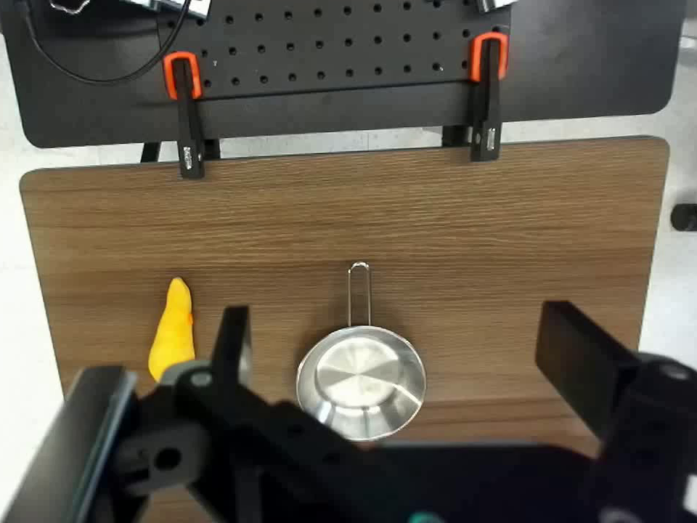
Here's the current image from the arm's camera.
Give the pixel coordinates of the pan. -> 361,380
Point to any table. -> 291,226
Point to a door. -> not visible
